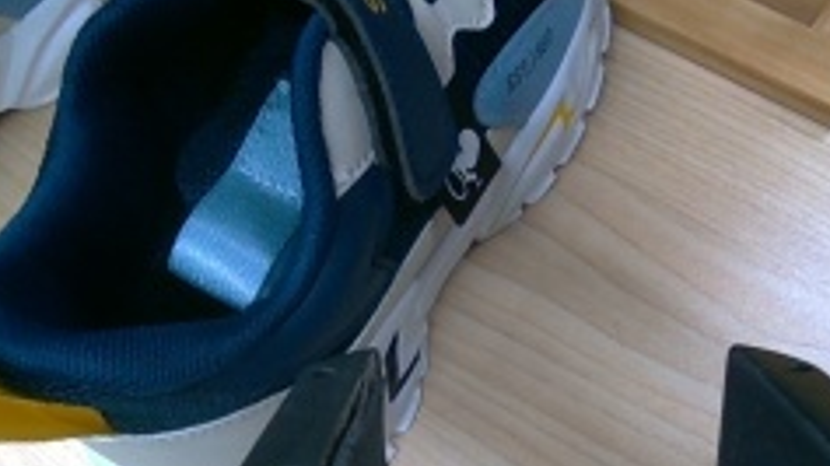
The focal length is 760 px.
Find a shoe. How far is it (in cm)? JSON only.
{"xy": [330, 85], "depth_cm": 13.8}
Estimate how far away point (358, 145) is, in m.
0.143
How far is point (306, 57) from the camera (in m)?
0.134
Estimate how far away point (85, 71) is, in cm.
14.8
